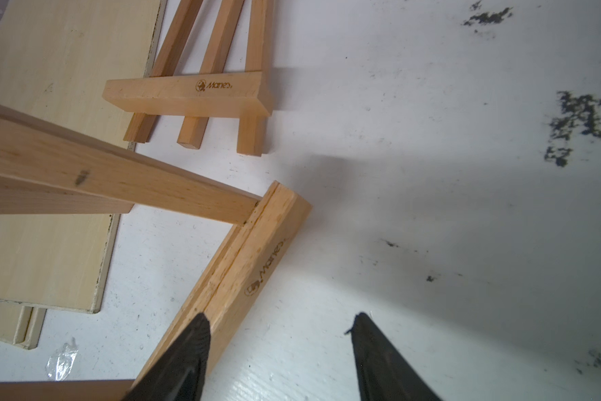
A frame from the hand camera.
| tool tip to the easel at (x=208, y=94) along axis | 0.13 m |
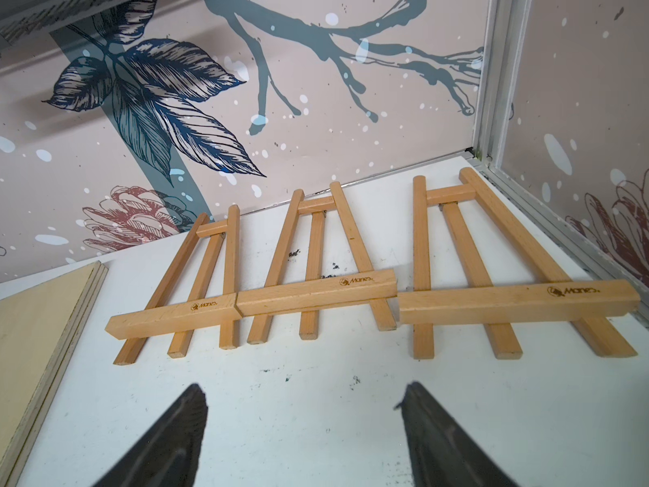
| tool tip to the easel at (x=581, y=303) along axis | 0.13 m |
